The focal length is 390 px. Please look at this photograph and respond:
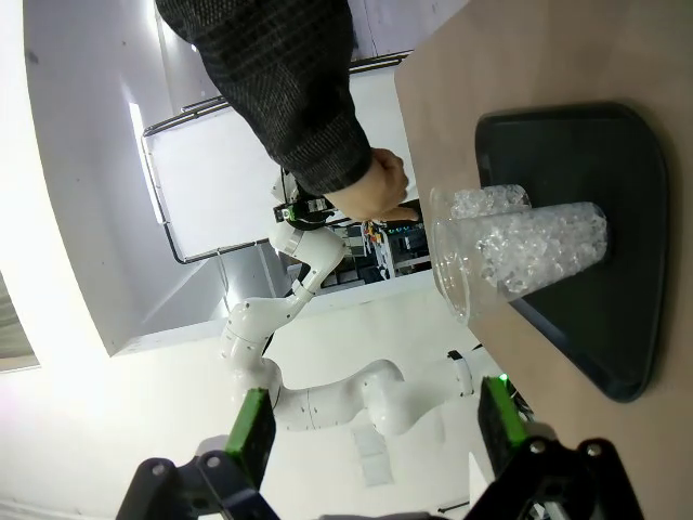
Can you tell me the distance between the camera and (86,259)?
6.924ft

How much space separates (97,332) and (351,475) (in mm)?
1886

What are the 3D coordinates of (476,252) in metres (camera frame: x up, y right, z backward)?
(0.014, 0.095, -0.272)

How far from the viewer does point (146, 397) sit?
2.138 m

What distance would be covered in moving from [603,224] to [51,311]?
2.763 metres

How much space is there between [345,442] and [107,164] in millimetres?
2630

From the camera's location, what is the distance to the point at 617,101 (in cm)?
22.4

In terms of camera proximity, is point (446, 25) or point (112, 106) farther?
point (112, 106)

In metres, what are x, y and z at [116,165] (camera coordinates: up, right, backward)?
(0.847, -1.817, -2.600)

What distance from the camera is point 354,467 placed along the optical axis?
7.627ft

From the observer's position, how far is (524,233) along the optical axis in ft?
0.915

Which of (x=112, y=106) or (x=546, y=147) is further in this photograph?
(x=112, y=106)

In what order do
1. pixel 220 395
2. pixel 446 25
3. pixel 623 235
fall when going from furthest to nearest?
1. pixel 220 395
2. pixel 446 25
3. pixel 623 235

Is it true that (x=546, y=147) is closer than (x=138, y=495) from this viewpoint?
No

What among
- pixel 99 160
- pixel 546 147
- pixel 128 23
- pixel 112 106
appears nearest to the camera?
pixel 546 147

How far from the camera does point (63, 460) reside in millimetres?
2271

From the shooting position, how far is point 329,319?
75.20 inches

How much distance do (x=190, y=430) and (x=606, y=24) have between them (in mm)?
2619

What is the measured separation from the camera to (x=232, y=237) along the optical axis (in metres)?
2.462

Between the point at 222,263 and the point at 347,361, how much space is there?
9.882ft

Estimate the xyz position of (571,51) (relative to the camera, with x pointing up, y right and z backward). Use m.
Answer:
(0.189, 0.192, -0.254)

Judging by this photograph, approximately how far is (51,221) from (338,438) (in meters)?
2.221

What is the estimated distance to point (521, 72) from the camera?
1.131 ft
